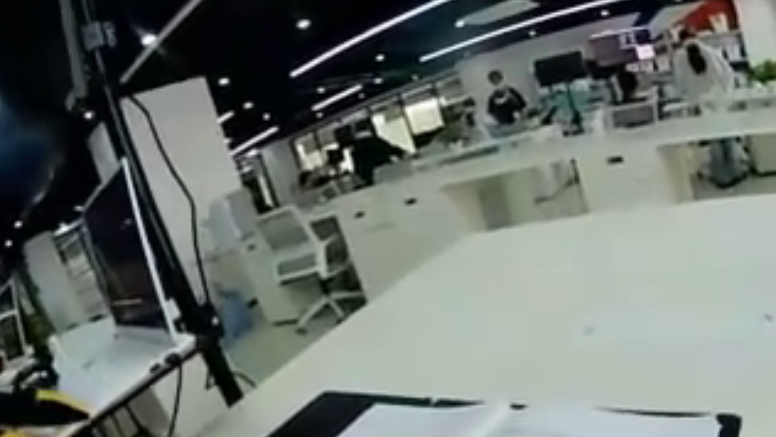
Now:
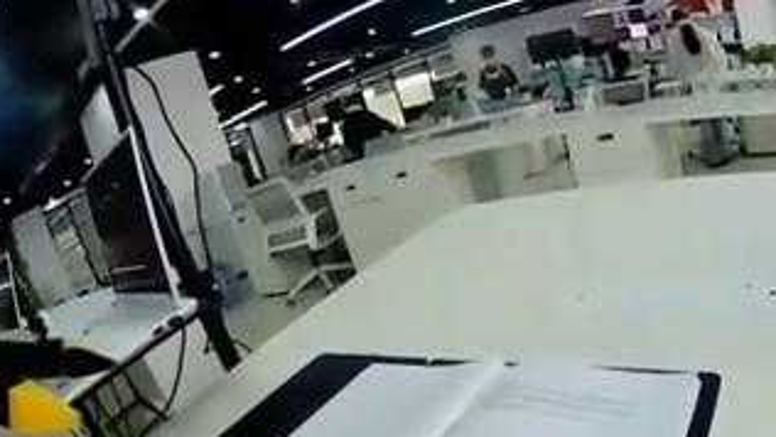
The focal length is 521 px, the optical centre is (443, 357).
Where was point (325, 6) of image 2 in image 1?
[333, 31]
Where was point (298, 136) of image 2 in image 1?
[309, 162]
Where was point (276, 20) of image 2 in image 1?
[284, 46]
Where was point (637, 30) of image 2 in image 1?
[643, 51]
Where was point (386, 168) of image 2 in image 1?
[396, 194]
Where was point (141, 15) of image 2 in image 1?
[149, 42]
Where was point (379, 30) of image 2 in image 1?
[388, 56]
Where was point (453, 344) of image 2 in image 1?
[459, 383]
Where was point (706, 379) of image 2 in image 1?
[725, 421]
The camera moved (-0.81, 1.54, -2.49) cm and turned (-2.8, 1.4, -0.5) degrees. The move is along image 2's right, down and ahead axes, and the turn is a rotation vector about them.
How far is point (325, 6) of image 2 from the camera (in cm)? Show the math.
In image 1: (333, 31)
Lens distortion: too large to triangulate
Estimated depth ≈ 449.2 cm
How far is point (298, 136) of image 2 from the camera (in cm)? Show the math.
In image 1: (309, 162)
Lens distortion: too large to triangulate
Estimated depth ≈ 526.5 cm
